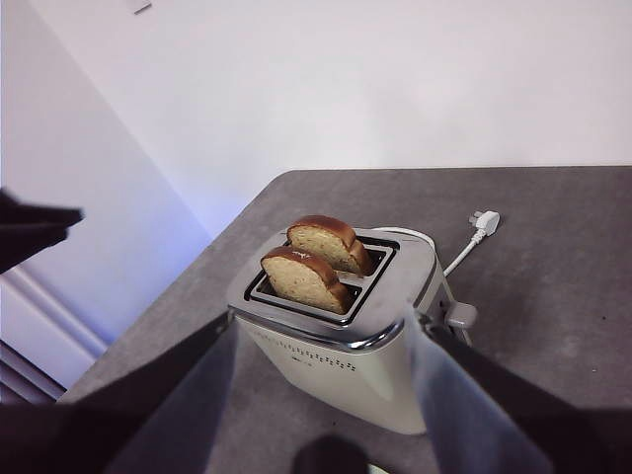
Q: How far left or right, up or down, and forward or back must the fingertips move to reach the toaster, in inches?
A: Right: 0.9 in, down: 7.4 in, forward: 9.2 in
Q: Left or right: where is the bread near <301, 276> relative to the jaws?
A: Left
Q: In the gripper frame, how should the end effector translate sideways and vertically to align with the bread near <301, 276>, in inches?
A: Left: 0.9 in, down: 5.3 in
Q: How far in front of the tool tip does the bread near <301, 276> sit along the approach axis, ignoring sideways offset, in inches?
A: ~11.7 in
